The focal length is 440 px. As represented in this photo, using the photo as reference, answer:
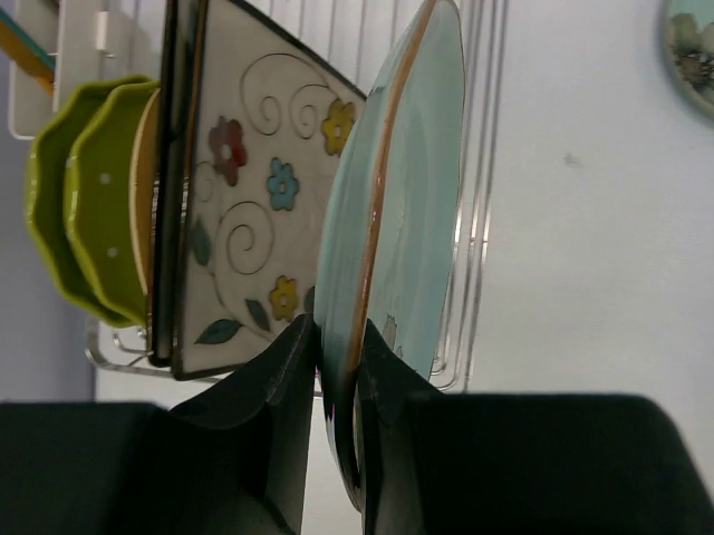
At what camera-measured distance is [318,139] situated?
1.052 ft

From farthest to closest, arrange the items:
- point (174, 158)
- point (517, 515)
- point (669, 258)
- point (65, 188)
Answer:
point (669, 258) → point (65, 188) → point (174, 158) → point (517, 515)

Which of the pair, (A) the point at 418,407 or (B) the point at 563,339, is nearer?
(A) the point at 418,407

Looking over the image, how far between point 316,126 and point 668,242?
33.9 centimetres

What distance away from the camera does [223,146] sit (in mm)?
244

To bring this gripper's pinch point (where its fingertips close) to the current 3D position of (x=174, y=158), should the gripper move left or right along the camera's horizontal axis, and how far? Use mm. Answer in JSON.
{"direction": "left", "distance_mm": 85}

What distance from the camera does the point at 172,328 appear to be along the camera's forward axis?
225 millimetres

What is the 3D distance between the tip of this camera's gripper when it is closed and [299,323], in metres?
0.019

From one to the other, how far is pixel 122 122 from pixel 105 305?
0.127 metres

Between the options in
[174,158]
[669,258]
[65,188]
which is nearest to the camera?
[174,158]

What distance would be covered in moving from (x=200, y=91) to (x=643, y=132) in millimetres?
392

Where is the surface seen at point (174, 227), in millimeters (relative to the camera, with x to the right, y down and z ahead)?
(-91, -24, 222)

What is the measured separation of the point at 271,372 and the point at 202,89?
0.191m

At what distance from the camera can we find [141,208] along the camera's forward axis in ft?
0.811

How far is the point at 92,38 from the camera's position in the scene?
0.324m

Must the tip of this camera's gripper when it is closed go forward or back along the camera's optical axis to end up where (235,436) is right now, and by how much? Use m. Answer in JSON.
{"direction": "back", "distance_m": 0.102}

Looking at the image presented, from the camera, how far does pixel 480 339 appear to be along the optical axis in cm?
42.4

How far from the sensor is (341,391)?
114 millimetres

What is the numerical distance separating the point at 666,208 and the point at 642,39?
158mm

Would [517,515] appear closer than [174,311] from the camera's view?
Yes

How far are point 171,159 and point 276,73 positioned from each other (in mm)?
98

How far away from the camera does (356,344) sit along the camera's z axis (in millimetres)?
112

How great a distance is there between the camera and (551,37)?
0.409m

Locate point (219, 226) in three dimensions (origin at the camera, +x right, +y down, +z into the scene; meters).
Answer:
(-0.075, -0.027, 0.246)

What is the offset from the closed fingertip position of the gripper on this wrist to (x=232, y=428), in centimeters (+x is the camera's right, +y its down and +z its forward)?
(-0.8, 0.0, -10.2)

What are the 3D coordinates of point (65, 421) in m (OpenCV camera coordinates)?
(-0.022, 0.011, 0.033)

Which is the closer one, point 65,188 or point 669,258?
point 65,188
